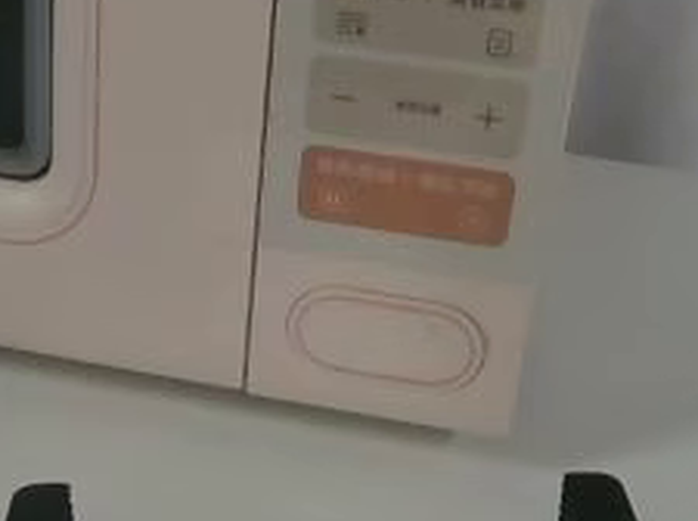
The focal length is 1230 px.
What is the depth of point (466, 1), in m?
0.315
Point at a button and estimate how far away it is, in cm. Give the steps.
Pixel: (361, 333)
Opposite edges: (291, 319), (486, 355)
Size in the image = sqrt((486 - 291)^2 + (355 - 319)^2) = 198 px
Real size: about 5.7 cm
Distance from the camera = focal length * real size / size in the image = 1230 * 5.7 / 198 = 35.4 cm
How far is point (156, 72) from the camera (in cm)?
34.1
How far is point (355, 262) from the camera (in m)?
0.349
